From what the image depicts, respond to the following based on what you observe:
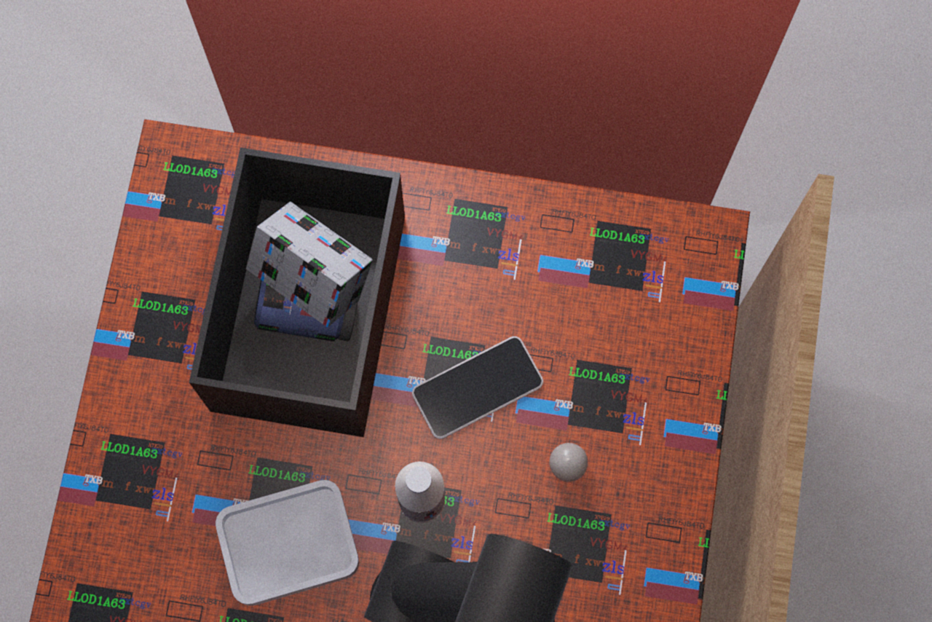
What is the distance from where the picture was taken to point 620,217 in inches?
85.59

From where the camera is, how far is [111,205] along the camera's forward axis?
301.1 cm

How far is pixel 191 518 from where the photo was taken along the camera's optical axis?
206.9 cm

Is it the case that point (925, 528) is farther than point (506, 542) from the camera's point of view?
Yes

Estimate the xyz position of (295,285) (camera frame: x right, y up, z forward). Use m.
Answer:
(-0.207, 0.031, 2.003)

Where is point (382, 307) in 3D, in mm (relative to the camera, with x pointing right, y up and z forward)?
(-105, 4, 2063)

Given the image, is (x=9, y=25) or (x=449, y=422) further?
(x=9, y=25)

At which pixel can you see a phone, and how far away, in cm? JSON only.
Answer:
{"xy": [477, 387], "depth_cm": 210.5}

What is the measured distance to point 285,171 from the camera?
2.054 m

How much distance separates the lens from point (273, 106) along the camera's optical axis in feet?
8.962

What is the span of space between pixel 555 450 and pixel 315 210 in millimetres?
452

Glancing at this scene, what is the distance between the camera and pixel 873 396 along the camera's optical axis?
2.917m

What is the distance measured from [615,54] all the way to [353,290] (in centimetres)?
57.7

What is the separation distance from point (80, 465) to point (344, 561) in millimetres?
359

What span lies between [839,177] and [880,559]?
70.1 centimetres

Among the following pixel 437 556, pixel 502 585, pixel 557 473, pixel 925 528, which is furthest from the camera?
pixel 925 528

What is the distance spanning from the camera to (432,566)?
5.805 feet

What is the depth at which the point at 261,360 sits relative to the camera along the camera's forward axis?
2.120 meters

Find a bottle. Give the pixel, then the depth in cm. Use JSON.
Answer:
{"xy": [420, 491], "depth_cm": 191.8}
